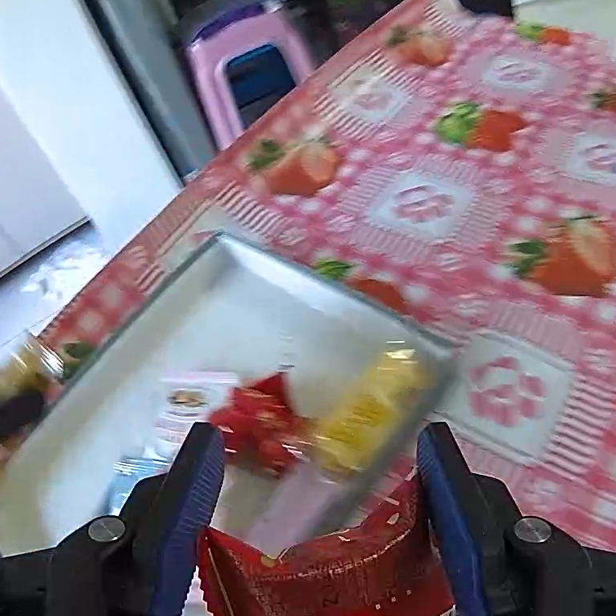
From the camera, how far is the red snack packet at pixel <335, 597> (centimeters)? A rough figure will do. 10 centimeters
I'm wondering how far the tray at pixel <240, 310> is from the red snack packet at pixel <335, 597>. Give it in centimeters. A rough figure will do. 27 centimeters
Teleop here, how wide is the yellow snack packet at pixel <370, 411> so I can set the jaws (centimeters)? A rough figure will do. 3 centimeters
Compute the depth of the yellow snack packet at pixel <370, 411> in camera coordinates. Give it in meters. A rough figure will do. 0.26 meters
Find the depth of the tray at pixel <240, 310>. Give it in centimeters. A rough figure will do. 36 centimeters
